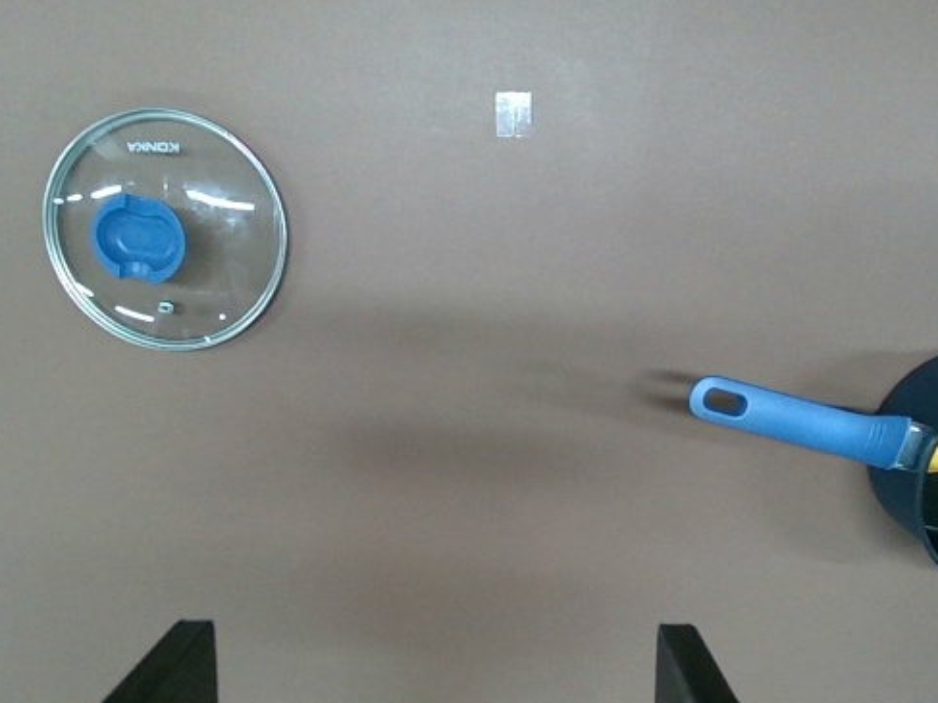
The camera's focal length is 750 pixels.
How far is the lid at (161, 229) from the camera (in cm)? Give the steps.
Physical size ≈ 17.2 cm
Endpoints: (45, 229), (286, 229)
Size in the image = 286 - 45 = 241 px
Distance = focal length × physical size / size in the image = 750 × 17.2 / 241 = 53.5 cm
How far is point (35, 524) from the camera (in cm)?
58.3
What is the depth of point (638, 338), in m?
0.550
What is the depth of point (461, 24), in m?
0.499
